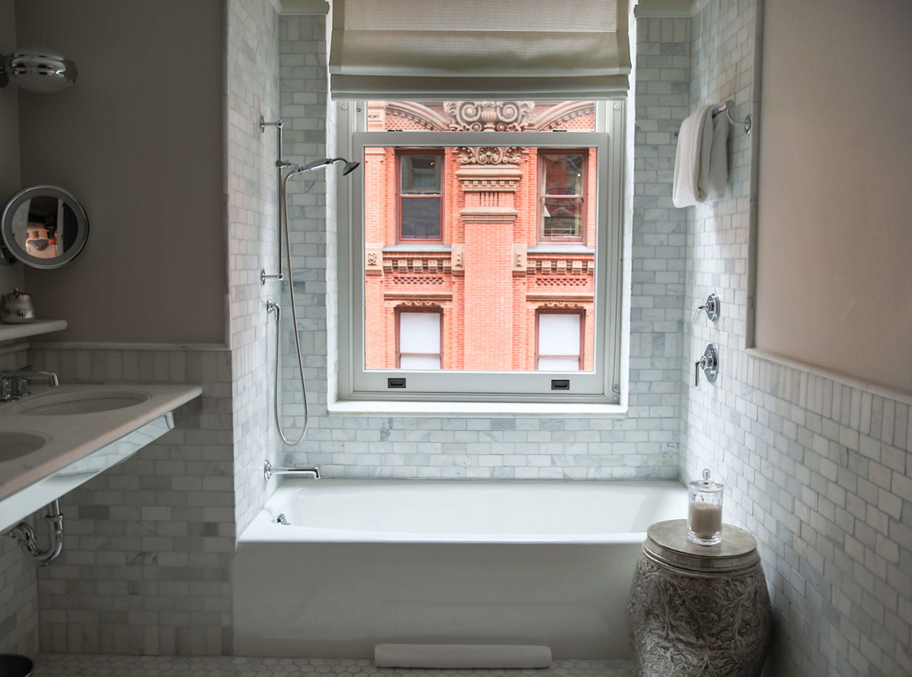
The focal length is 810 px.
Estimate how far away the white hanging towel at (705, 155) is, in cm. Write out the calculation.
Edge pixels: (705, 105), (699, 204)
True span ≈ 36.8 cm
Span in the image = √((705 − 699)² + (204 − 105)²) = 99 px
Depth = focal length × true span ÷ span in the image = 810 × 36.8 ÷ 99 = 301.1 cm
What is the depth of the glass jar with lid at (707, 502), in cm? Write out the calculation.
Edge pixels: (706, 468), (704, 545)
True span ≈ 24.9 cm
Span in the image = √((706 − 704)² + (545 − 468)²) = 77 px
Depth = focal length × true span ÷ span in the image = 810 × 24.9 ÷ 77 = 261.9 cm
